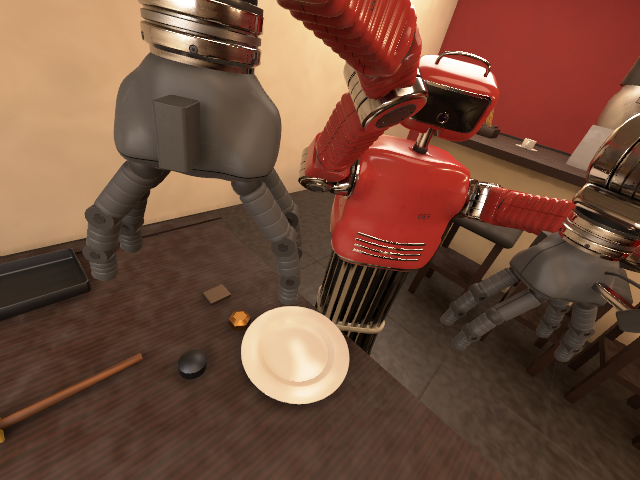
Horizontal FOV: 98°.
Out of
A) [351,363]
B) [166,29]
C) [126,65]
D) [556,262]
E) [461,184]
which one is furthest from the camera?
[126,65]

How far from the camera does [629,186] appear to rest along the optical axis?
0.791ft

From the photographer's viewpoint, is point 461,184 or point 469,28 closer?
point 461,184

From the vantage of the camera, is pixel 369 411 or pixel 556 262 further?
pixel 369 411

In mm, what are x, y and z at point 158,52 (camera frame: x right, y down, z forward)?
(-79, -91, 135)

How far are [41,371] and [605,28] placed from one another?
4.856 metres

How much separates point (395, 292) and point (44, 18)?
1997 millimetres

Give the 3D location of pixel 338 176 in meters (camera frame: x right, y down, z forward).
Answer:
(0.043, -0.149, 0.655)

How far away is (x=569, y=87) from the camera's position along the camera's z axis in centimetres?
317.2

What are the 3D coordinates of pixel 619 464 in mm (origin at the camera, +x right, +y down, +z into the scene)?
(1493, 1119, 1388)

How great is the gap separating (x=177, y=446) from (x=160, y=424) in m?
0.052

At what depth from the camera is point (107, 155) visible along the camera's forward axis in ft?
5.748

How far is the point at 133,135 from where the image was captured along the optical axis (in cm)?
14.7

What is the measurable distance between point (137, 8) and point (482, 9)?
3970 millimetres

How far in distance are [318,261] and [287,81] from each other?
1.579 m

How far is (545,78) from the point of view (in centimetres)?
328.3

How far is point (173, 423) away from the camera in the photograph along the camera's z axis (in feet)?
1.650

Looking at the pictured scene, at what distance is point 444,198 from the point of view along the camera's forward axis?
0.743 meters

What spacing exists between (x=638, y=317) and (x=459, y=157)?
244.8 cm

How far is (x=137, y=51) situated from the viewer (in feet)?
5.251

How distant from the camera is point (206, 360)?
0.588 m

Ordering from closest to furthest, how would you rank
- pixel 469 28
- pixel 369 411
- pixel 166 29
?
pixel 166 29
pixel 369 411
pixel 469 28

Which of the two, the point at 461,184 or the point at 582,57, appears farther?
the point at 582,57
